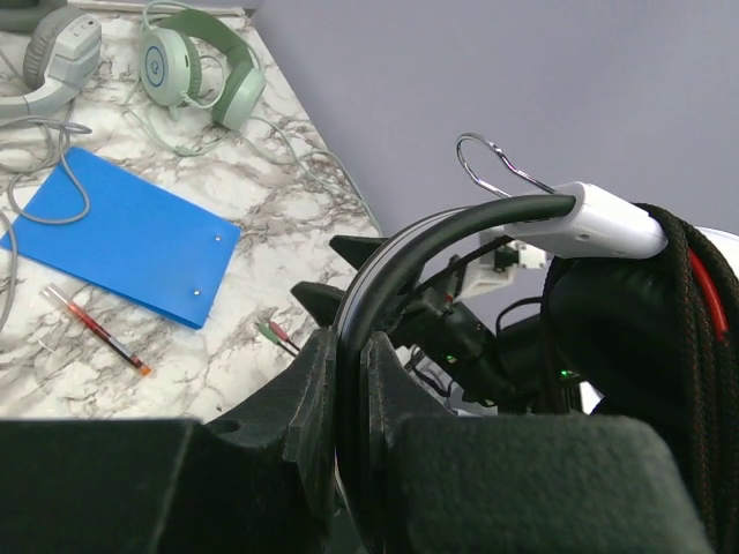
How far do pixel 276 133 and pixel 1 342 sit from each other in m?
0.521

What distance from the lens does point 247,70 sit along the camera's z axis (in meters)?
0.665

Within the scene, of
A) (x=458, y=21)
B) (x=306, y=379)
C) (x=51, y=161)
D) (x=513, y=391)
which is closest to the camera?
(x=306, y=379)

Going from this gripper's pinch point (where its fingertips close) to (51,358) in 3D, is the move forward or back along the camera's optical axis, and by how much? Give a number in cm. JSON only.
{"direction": "forward", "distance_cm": 32.2}

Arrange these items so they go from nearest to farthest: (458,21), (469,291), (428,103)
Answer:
(469,291), (458,21), (428,103)

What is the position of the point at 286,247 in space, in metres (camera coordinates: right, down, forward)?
(-0.139, -0.056, 0.729)

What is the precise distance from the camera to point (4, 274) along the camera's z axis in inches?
18.42

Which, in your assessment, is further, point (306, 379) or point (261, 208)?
point (261, 208)

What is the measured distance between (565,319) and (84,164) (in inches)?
23.51

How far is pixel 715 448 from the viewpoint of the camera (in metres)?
0.138

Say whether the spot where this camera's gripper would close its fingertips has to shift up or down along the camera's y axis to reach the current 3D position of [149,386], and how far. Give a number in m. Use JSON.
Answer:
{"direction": "down", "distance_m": 0.102}

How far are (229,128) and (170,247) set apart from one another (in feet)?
0.839

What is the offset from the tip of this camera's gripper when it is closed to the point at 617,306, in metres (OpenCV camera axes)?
(0.092, -0.011, 0.007)

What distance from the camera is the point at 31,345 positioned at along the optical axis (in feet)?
1.519

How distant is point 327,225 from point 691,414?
708 millimetres

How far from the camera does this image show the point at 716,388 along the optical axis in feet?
0.444

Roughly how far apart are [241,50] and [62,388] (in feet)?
1.933

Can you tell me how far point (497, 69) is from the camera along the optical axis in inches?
27.21

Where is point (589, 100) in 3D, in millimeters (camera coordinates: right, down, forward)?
(307, -259, 638)

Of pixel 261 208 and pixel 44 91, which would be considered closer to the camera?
pixel 44 91

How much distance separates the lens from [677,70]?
0.571m

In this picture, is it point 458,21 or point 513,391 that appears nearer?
point 513,391

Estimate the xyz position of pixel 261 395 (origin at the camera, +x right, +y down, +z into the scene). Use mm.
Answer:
(-22, 22, 89)

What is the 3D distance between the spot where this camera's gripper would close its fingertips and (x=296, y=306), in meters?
0.565

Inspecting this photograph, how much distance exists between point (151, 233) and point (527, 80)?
0.576 m

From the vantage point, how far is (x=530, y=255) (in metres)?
0.334

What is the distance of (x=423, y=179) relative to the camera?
0.835 meters
